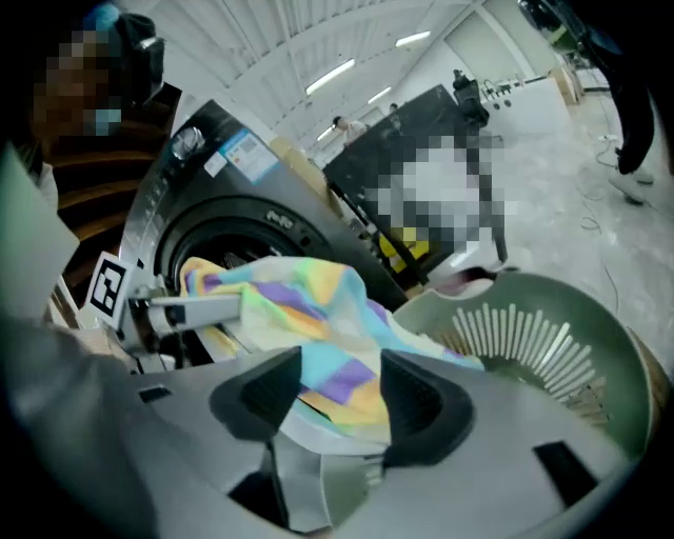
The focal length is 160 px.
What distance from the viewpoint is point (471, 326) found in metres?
0.219

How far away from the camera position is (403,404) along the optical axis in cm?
7.7

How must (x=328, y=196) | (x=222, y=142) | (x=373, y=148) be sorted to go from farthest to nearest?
1. (x=328, y=196)
2. (x=373, y=148)
3. (x=222, y=142)

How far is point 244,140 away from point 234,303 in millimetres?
291

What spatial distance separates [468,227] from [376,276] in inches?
19.27

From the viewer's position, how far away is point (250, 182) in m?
0.239

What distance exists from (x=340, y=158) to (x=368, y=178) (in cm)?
9.3

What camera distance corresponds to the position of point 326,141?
405.1cm

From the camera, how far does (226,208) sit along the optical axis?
253 mm

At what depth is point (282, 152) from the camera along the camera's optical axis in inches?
26.02

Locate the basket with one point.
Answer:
[559,346]

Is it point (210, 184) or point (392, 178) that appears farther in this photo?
point (392, 178)

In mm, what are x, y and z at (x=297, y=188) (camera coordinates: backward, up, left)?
(-269, 151, 77)

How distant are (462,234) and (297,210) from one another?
2.052 feet

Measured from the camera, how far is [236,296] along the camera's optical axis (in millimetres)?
133

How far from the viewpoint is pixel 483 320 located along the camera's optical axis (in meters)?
0.199

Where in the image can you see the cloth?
(304, 317)

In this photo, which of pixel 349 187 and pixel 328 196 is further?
pixel 328 196

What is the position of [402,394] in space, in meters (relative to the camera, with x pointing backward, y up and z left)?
(-0.077, -0.074, -0.038)
